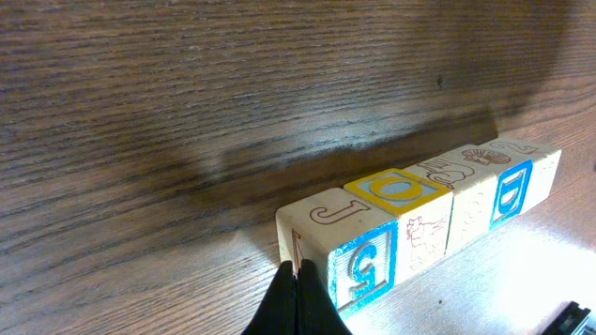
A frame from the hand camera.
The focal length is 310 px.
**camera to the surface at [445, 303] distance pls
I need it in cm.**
21.0 centimetres

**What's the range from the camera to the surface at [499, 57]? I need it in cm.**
15.8 centimetres

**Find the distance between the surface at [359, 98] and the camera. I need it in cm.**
11.5 centimetres

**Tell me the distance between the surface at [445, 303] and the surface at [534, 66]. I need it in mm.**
163 millimetres

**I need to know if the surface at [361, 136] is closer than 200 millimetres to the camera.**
yes

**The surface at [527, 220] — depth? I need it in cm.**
24.5 centimetres

